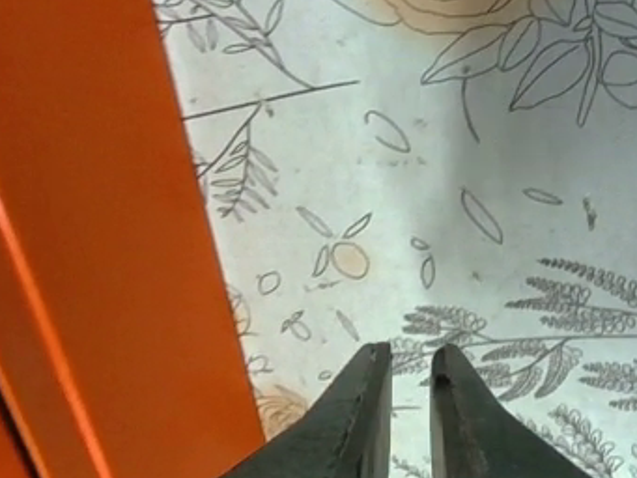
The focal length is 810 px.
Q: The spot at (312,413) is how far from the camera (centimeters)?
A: 10.9 centimeters
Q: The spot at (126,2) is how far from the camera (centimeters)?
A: 16.7 centimeters
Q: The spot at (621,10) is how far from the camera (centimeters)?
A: 12.4 centimeters
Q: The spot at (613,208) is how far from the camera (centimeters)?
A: 14.1 centimeters
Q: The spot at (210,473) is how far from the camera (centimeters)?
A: 20.5 centimeters
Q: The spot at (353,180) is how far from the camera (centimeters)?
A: 16.8 centimeters
